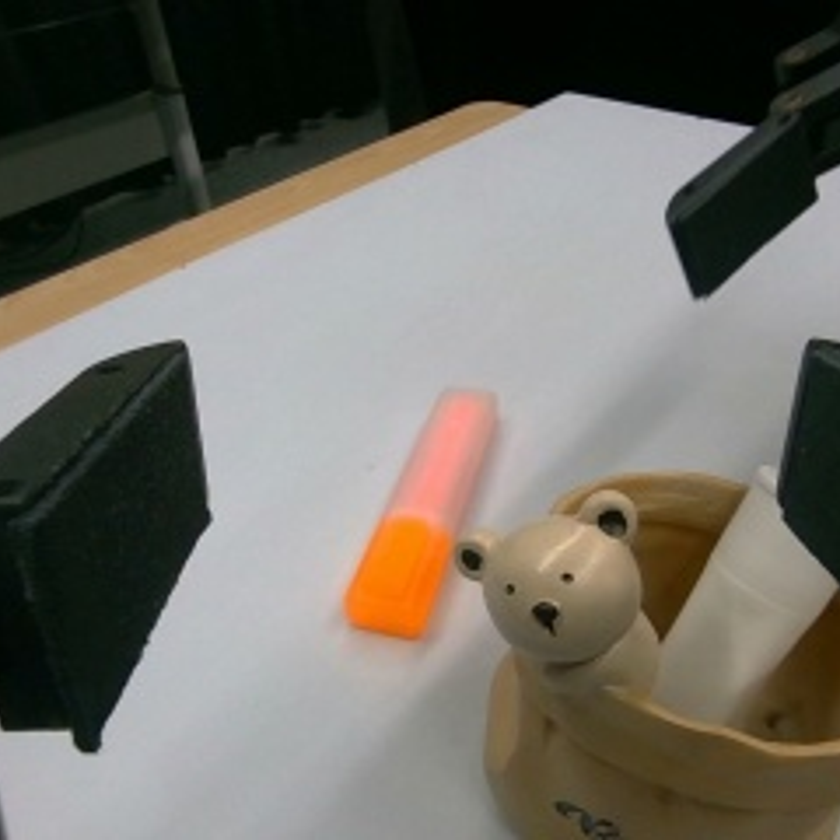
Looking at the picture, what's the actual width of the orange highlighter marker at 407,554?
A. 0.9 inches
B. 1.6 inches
A
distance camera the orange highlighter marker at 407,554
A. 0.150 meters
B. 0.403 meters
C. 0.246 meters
C
